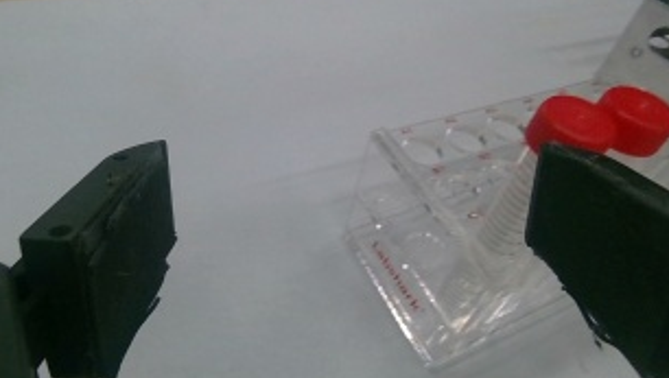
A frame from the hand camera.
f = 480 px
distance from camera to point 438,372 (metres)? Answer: I'd say 0.214 m.
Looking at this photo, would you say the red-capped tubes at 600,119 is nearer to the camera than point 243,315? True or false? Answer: True.
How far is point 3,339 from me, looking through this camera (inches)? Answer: About 2.0 in.
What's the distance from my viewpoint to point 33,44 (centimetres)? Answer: I'd estimate 31.5 cm.
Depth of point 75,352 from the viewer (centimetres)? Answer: About 6.7 cm.
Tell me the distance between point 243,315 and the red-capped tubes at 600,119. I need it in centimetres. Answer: Around 15.9 cm, point to point.
